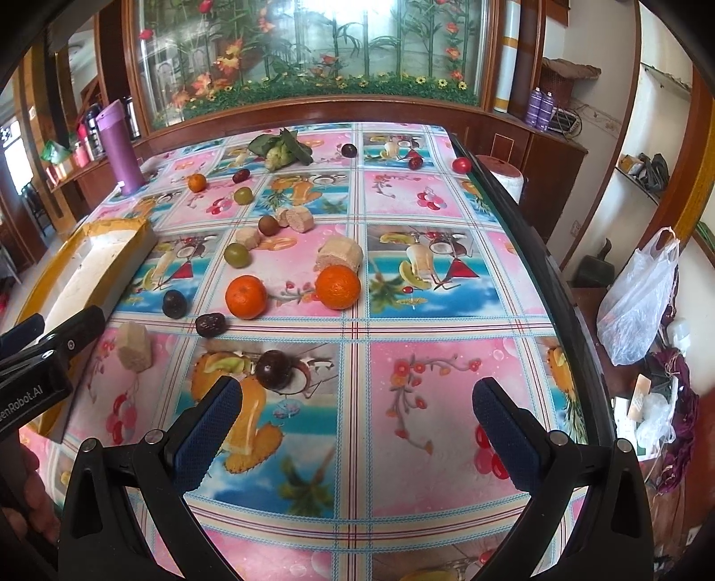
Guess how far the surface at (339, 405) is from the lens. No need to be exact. Somewhere near 17 cm.
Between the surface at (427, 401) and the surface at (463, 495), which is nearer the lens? The surface at (463, 495), by the look of it.
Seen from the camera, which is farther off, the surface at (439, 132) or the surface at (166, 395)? The surface at (439, 132), by depth.
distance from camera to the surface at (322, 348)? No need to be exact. 20 cm from the camera.
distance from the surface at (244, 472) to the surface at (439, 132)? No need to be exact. Straight line: 61 cm.
